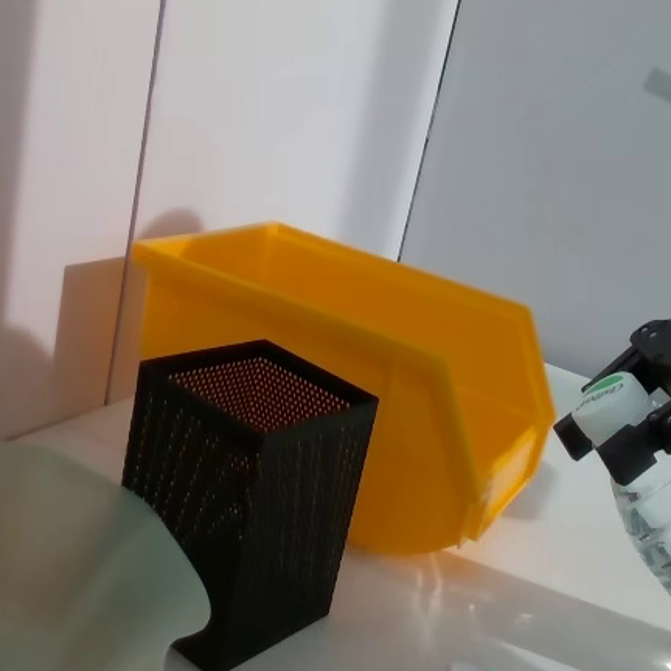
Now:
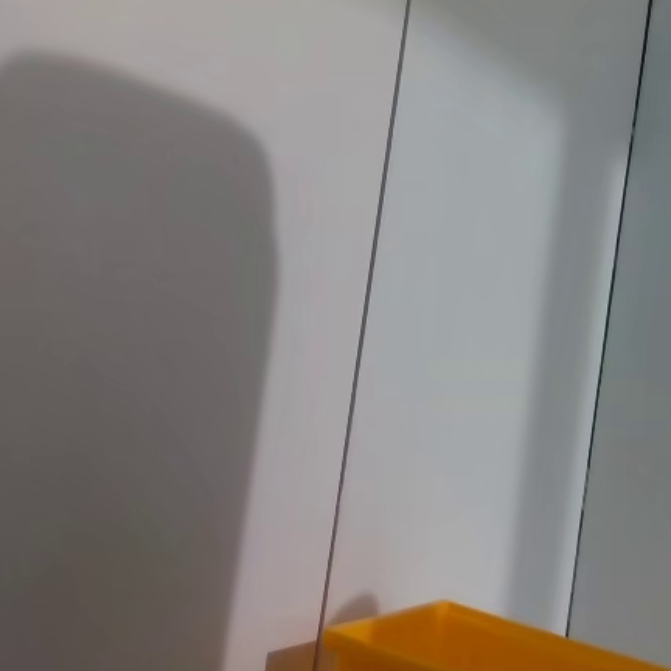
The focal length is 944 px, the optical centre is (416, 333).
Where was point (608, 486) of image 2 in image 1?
[455, 116]
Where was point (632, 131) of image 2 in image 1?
out of view
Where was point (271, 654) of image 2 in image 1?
[69, 268]
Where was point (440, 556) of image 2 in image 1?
[269, 176]
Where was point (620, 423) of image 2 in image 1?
[476, 45]
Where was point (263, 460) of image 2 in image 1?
[46, 35]
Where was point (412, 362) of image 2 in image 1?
out of view
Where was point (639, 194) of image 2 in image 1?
out of view
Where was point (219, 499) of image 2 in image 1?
out of view
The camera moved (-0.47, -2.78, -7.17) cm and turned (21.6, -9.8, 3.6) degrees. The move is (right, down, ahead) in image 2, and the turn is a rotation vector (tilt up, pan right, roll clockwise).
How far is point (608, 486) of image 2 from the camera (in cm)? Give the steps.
Match in image 1: (455, 116)
Lens distortion: small
Without the rotation = (455, 116) rotated by (-21.6, 9.8, -3.6) degrees = (617, 469)
Parallax in y = 469 − 486 = -17 px
Pixels from centre = 469 − 333 = 136 px
Depth = (focal length × move down − pixels from centre × move ahead) / parallax = (944 × (-2.78) − 136 × (-7.17)) / (-17) = (-2624.32 − (-975.12)) / (-17) = -1649.2 / (-17) = 97.0 cm
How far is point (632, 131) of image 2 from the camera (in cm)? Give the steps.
Match in image 1: out of view, so can't triangulate
Estimated depth ≈ 100.1 cm
